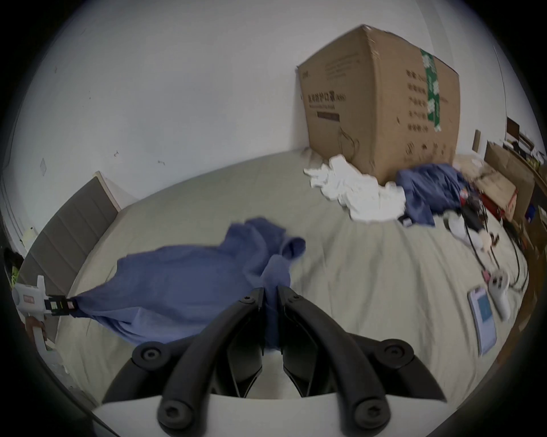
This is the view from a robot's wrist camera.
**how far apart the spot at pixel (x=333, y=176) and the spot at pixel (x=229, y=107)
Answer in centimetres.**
The distance is about 67.3 centimetres.

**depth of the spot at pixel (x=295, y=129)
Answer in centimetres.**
Somewhere near 84.4 centimetres.

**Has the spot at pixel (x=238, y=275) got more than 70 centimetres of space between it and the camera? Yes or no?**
no

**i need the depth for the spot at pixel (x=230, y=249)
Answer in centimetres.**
The spot at pixel (x=230, y=249) sits about 34.0 centimetres away.

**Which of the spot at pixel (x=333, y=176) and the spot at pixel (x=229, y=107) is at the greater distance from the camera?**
I think the spot at pixel (x=229, y=107).

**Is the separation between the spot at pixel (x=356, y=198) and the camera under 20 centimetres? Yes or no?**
no

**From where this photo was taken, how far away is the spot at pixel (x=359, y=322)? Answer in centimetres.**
19.0 centimetres, roughly.

